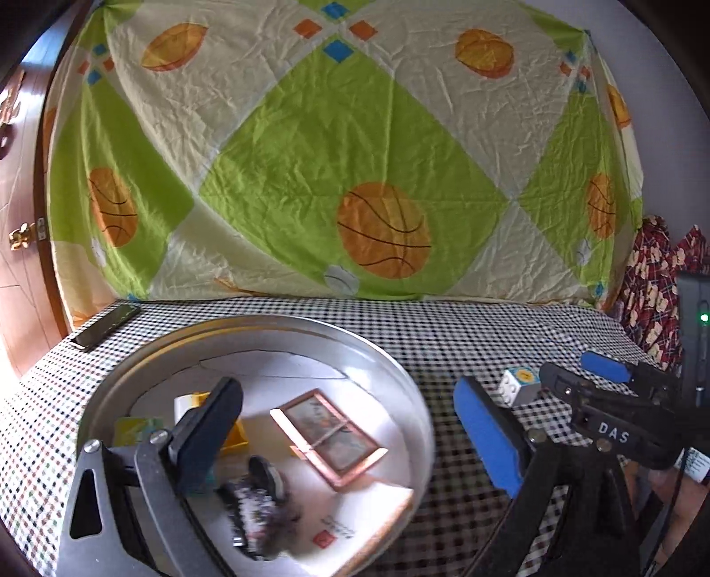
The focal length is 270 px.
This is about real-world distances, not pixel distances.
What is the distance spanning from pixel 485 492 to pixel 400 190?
0.40 metres

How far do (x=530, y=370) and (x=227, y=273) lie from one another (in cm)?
48.5

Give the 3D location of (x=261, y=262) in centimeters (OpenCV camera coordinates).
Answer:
(-14.7, -7.0, 44.8)

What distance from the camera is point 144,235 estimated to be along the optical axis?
0.39m

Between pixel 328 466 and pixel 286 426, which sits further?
pixel 286 426

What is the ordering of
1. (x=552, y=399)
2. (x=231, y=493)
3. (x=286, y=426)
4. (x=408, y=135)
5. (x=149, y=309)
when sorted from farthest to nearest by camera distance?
(x=149, y=309) > (x=408, y=135) > (x=552, y=399) > (x=286, y=426) > (x=231, y=493)

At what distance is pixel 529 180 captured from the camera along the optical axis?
38.5 cm

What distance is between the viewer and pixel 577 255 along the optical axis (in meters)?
0.45

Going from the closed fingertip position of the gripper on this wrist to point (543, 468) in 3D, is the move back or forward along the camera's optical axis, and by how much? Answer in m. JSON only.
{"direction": "back", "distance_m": 0.081}

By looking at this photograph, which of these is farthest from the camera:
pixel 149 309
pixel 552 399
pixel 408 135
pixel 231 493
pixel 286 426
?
pixel 149 309

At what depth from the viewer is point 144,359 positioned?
21.3cm

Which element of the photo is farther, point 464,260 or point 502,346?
point 464,260

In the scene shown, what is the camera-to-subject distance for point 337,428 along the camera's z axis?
6.62 inches

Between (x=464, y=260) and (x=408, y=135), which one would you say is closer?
(x=408, y=135)

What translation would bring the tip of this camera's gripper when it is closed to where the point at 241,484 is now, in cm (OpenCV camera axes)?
(-6.6, 7.9, 0.3)

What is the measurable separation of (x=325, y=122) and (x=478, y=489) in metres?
0.47

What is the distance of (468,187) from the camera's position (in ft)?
1.29

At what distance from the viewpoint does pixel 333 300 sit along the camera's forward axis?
1.600ft

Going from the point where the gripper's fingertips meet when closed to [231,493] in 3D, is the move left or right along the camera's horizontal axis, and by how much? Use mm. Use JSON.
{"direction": "left", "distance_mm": 71}

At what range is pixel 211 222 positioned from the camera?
1.337 feet

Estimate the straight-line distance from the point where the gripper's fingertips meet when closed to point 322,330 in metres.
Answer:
0.14

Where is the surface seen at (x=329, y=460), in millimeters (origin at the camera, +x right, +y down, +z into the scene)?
(-11, 96, 146)

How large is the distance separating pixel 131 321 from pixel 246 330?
292mm

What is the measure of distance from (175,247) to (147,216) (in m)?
0.08

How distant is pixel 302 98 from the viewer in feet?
1.04

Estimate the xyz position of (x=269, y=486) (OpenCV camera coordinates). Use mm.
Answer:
(-43, 102, 123)

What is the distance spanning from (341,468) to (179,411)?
0.14 meters
